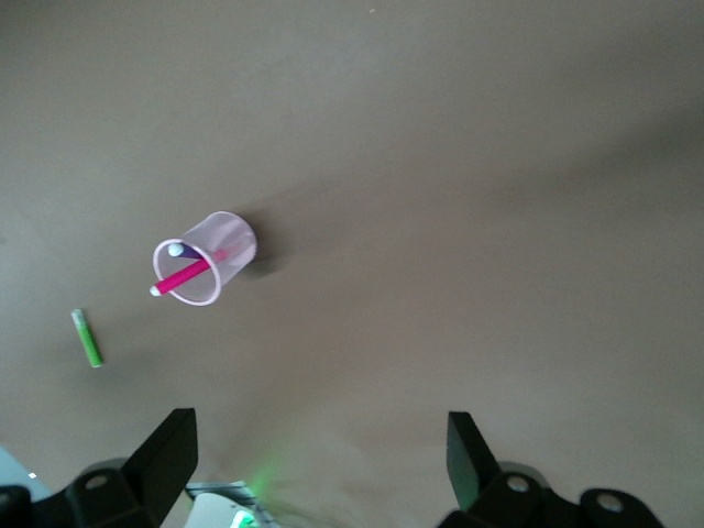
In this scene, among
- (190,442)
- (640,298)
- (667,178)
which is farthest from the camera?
(640,298)

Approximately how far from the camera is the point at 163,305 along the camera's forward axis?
68.7 centimetres

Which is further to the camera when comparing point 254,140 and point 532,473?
point 532,473

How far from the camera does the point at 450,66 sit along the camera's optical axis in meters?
0.40

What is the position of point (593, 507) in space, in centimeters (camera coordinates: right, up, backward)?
(5.4, -5.5, -9.5)

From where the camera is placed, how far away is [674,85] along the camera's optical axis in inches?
14.21

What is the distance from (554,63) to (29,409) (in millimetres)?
1257

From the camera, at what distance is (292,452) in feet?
2.54

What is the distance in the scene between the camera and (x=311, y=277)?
22.49 inches

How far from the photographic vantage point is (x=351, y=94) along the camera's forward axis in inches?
17.43

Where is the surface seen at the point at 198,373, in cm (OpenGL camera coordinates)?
(-27.4, -18.9, -74.4)

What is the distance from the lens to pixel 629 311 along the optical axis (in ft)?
1.53

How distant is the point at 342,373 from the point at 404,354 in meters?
0.11

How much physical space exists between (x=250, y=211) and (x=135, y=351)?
16.15 inches

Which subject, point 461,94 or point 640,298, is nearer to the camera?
point 461,94

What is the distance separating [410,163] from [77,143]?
461 millimetres

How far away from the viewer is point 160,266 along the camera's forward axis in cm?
51.2

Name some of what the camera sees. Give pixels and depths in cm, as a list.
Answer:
- magenta pen (182, 274): 51.5 cm
